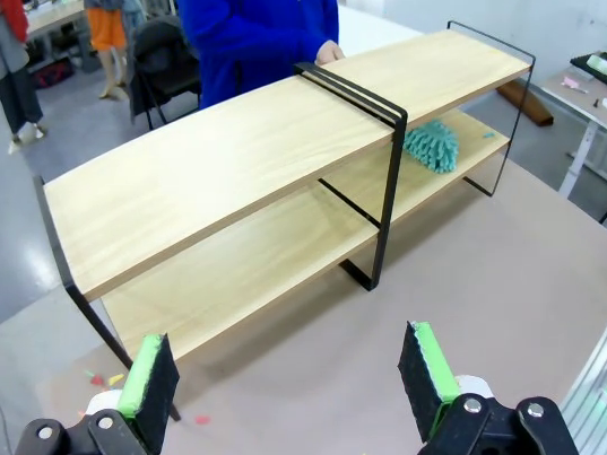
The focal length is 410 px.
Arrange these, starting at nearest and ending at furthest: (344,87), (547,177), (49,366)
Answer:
(344,87)
(49,366)
(547,177)

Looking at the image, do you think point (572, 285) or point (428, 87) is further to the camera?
point (572, 285)

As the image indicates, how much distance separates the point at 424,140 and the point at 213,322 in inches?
19.18

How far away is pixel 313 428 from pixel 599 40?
3402mm

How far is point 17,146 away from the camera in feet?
7.85

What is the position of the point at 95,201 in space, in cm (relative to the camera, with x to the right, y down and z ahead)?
(-22.1, -2.9, 39.9)

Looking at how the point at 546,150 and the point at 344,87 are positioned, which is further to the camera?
the point at 546,150

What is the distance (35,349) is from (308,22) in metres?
1.54

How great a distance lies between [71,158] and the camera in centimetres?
225.0

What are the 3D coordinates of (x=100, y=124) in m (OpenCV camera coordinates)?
(-1.378, -0.709, 2.501)

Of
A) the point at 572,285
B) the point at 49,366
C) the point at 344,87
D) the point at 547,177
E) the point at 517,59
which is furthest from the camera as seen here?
the point at 547,177

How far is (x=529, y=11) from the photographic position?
268.1 cm

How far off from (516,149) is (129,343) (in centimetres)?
263.3

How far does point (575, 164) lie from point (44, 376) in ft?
7.90

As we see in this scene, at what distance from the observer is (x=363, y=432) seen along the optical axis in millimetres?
555

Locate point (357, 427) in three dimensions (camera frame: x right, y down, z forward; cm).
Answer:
(8.3, 29.8, 56.0)

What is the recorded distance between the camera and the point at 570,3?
237.8 cm

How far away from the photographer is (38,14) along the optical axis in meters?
2.71

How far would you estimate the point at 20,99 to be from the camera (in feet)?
7.33

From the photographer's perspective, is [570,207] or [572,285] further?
[570,207]

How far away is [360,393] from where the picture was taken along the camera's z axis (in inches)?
23.58

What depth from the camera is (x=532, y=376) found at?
0.60m

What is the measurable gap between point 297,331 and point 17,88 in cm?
267.5
